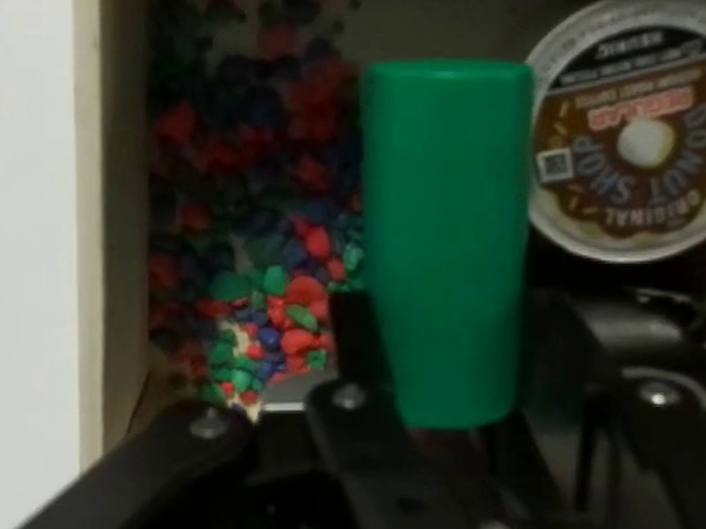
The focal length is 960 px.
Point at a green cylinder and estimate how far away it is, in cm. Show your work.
Location: (448, 106)
Endpoints: (447, 61), (447, 428)
Size in pixels = 428 - 61 = 367 px
Actual size: about 6.2 cm
Depth = focal length * actual size / size in pixels = 960 * 6.2 / 367 = 16.2 cm
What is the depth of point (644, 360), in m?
0.170
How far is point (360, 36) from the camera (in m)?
0.219
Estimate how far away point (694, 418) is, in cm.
12.1
